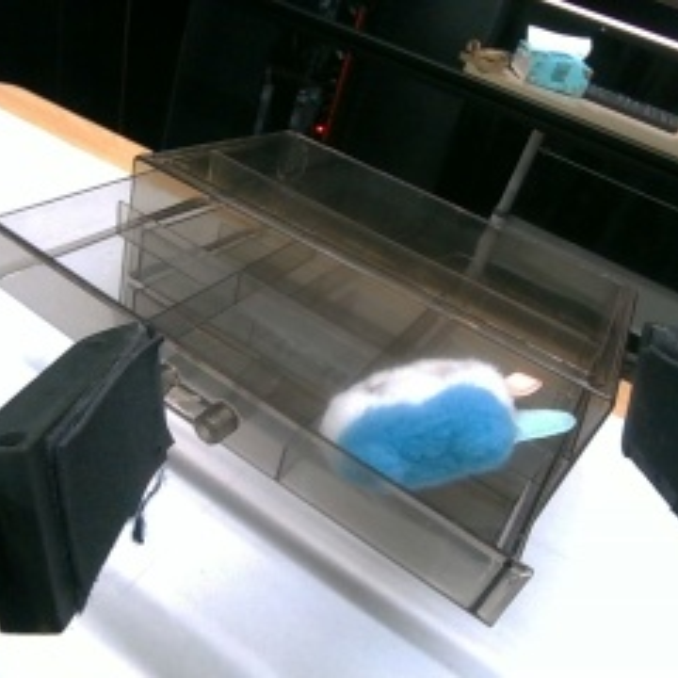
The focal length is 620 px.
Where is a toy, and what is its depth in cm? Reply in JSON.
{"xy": [436, 422], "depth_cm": 18.2}
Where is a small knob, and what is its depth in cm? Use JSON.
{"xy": [210, 419], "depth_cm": 19.0}
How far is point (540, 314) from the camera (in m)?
0.335
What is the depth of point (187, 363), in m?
0.197
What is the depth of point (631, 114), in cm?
127.1
